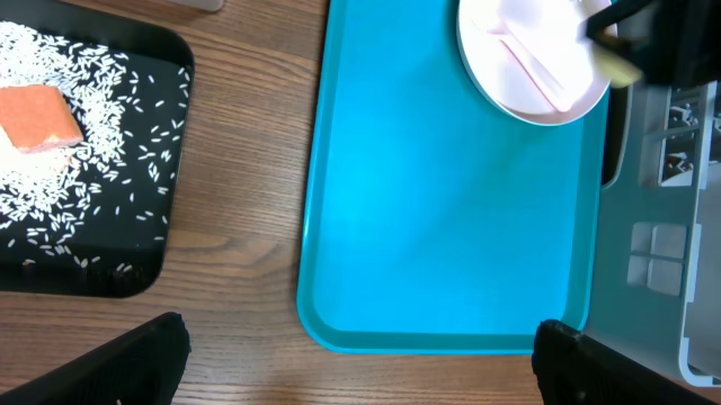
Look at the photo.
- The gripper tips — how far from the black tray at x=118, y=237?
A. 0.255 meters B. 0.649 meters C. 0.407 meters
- A
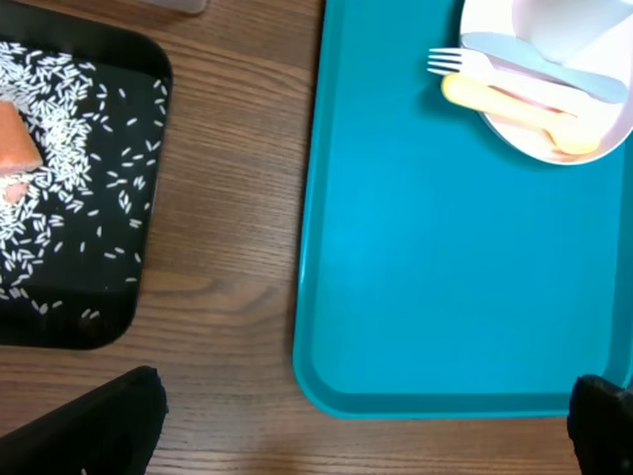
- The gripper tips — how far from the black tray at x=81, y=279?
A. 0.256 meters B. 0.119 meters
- A
